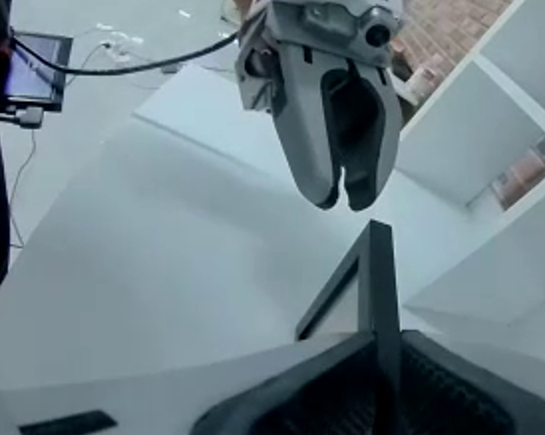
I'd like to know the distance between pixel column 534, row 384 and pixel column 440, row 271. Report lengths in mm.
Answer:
258
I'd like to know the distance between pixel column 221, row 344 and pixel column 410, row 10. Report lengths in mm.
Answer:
2040
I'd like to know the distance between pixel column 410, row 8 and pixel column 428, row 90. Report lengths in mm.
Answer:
1041
